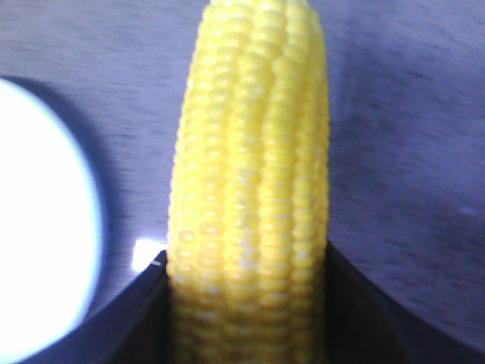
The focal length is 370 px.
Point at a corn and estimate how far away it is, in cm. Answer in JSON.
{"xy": [250, 195], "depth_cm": 8.6}
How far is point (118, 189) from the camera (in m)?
0.226
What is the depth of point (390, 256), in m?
0.188
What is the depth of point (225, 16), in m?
0.100
